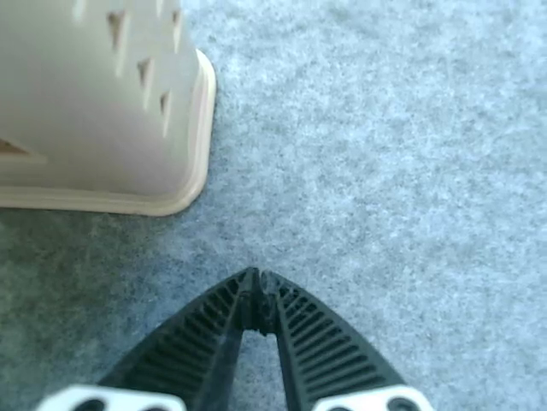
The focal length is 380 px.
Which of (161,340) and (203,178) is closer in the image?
(161,340)

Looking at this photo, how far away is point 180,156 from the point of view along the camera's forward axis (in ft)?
0.443

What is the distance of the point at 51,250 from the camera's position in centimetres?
14.8

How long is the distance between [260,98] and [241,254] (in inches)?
2.58

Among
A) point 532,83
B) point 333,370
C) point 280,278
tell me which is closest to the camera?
point 333,370

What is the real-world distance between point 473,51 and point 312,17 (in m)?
0.071

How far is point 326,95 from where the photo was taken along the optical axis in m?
0.162

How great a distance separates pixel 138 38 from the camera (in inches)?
3.42

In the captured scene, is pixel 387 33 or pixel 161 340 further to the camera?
pixel 387 33

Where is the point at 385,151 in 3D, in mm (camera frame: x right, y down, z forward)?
(41, -22, 156)

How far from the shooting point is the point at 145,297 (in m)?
0.144

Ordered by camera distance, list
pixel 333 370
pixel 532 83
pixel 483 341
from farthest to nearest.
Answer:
pixel 532 83 > pixel 483 341 > pixel 333 370

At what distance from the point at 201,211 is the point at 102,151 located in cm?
5.8

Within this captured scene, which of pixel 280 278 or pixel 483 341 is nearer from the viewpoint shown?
pixel 280 278

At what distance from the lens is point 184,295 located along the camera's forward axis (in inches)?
5.67

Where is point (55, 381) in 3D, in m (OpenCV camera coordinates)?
(-0.082, 0.063, 0.138)

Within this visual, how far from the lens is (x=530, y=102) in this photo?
0.161m

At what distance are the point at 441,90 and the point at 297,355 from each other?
129 mm

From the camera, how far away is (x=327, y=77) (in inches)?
6.45

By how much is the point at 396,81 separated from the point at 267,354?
0.121 metres

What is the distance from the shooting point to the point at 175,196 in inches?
5.76

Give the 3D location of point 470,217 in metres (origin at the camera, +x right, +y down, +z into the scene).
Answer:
(0.072, 0.005, 0.150)

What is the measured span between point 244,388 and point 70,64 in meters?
0.116
